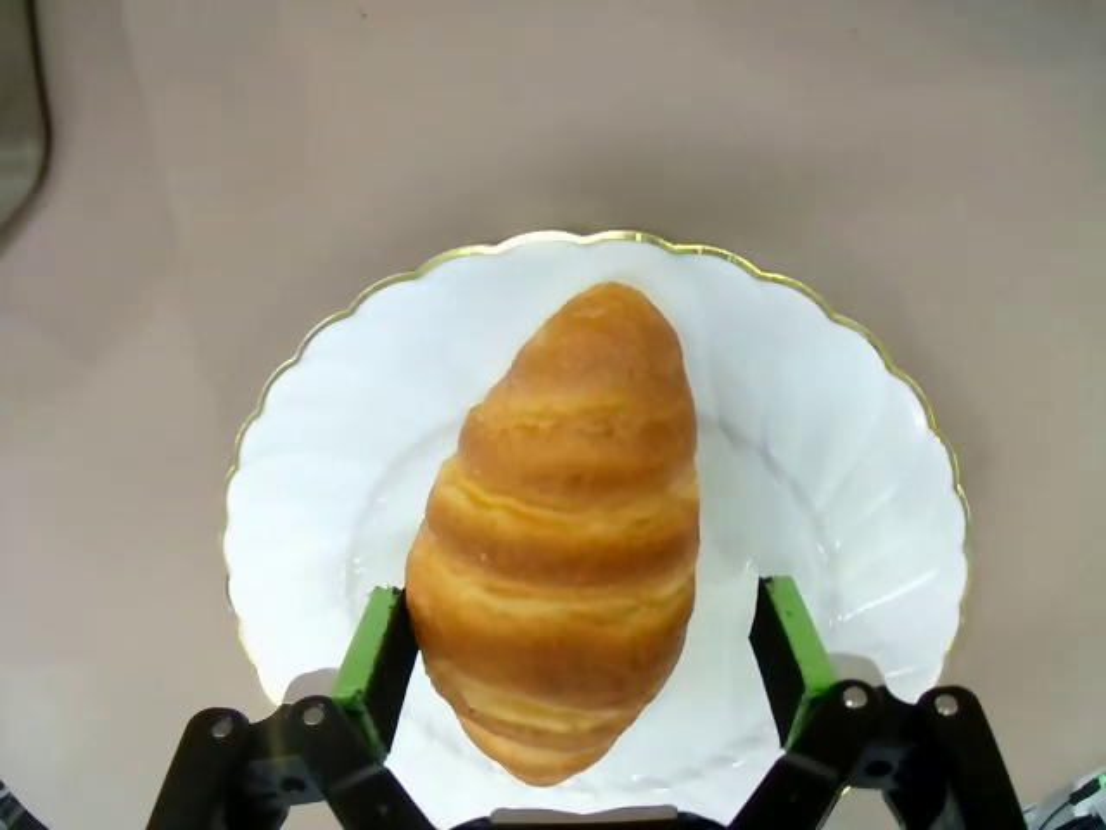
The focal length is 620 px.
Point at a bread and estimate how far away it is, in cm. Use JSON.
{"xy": [564, 519], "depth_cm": 11.9}
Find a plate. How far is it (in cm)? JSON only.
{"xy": [830, 466], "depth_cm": 14.3}
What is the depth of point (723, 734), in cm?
17.7
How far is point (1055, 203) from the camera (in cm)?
12.1
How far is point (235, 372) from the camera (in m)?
0.17
